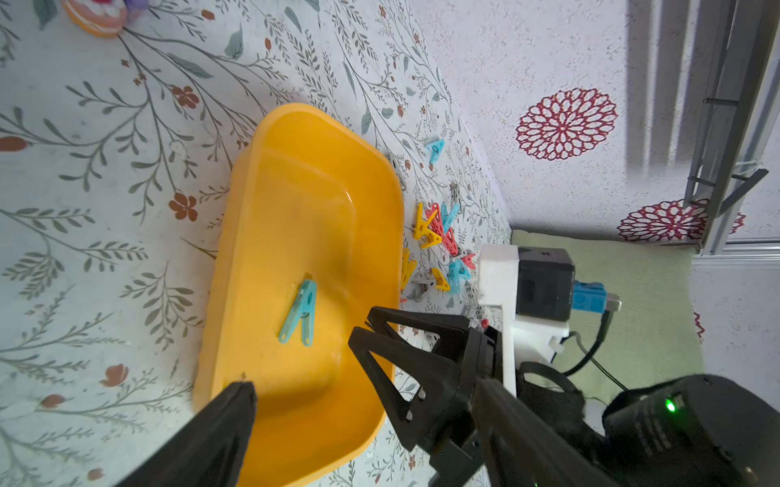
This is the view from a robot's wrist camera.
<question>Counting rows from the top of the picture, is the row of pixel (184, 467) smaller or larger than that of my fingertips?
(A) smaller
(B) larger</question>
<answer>(B)</answer>
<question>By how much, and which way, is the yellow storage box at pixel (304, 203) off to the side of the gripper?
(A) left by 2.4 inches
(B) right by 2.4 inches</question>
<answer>(A)</answer>
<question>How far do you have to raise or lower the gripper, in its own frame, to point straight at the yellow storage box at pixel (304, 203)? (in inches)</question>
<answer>Up by 0.1 inches.</answer>
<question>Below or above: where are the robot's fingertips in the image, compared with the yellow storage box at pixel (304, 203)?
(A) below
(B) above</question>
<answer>(A)</answer>
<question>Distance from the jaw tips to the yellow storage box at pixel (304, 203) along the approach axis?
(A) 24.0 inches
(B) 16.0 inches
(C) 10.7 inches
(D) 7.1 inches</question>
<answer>(D)</answer>
